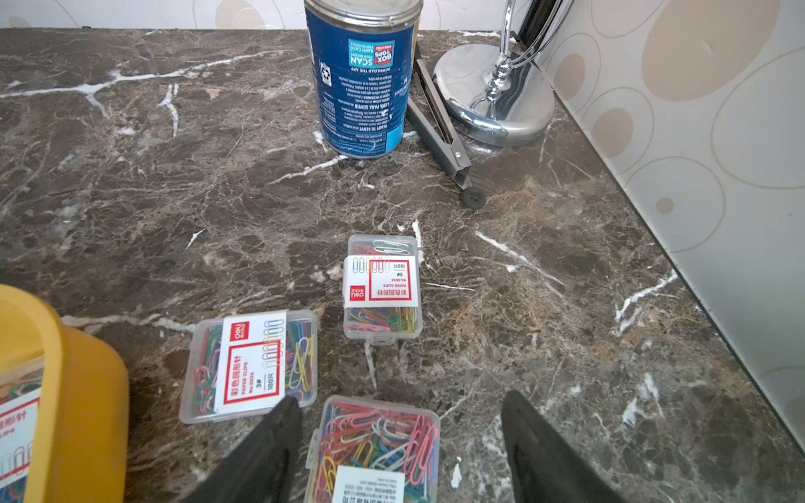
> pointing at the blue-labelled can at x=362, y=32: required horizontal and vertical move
left 27 millimeters and up 124 millimeters
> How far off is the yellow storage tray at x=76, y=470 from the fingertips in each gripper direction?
left 131 millimeters, down 36 millimeters and forward 1 millimeter
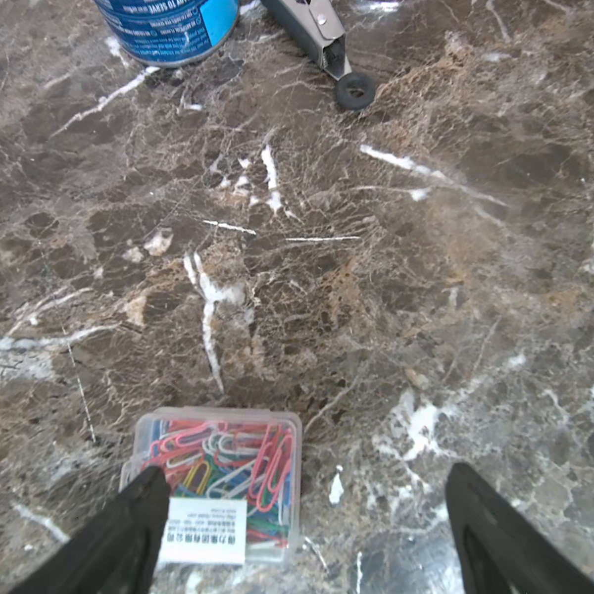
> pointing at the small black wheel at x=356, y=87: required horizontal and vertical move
right 27 millimeters and up 102 millimeters
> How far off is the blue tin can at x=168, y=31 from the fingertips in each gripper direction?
left 81 millimeters, up 129 millimeters and forward 169 millimeters
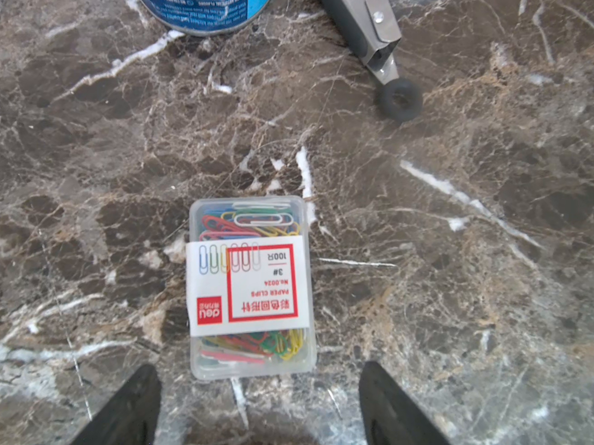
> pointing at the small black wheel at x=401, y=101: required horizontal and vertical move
right 75 millimeters and up 62 millimeters
